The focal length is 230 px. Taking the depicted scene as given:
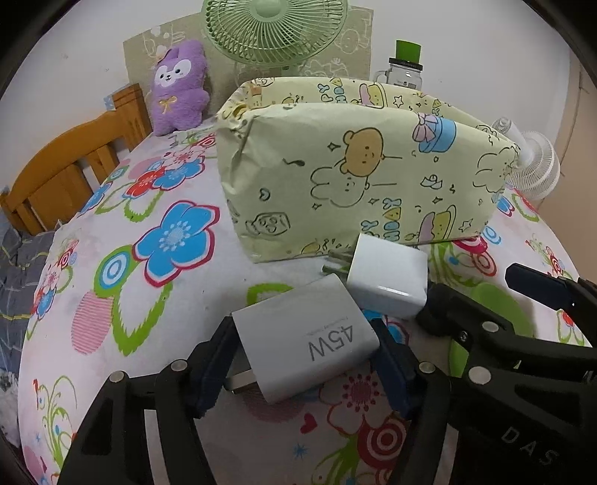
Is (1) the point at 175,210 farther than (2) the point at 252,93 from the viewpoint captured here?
Yes

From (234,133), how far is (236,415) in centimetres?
13.0

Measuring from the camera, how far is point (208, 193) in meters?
0.210

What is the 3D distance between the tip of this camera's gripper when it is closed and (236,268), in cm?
5.6

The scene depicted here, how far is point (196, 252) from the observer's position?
161mm

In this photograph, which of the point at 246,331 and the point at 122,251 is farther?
the point at 122,251

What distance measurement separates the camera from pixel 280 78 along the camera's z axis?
0.171 meters

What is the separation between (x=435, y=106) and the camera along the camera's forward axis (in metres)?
0.165

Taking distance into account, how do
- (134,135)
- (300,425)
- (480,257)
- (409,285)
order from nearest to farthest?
(300,425) < (409,285) < (480,257) < (134,135)

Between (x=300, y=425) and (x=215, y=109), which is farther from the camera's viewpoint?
(x=215, y=109)

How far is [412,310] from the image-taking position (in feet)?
0.378

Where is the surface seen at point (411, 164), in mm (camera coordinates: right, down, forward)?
(56, -49, 99)

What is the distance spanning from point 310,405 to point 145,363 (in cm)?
10.1

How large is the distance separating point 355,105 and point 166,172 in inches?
10.66

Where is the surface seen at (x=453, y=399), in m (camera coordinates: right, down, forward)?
(0.050, 0.045, 0.052)

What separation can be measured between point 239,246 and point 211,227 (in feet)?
0.122

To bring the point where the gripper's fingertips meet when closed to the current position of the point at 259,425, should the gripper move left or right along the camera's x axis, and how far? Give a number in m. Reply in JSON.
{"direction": "left", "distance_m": 0.020}

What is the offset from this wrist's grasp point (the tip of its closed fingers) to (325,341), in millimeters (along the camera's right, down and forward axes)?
(11, 0, -37)

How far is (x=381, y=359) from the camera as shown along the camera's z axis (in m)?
0.088

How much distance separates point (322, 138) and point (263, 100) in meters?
0.153

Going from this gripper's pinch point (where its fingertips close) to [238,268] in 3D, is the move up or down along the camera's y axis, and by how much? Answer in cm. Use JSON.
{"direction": "up", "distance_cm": 3.0}

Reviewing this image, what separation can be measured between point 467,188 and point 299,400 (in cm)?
15.9

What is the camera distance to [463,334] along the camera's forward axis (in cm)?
7.1

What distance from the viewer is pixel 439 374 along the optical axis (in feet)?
0.208

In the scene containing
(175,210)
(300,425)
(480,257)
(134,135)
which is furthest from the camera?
(134,135)

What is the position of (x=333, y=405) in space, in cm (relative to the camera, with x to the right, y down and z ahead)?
(1.6, 7.2, 9.7)

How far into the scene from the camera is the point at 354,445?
0.271 feet
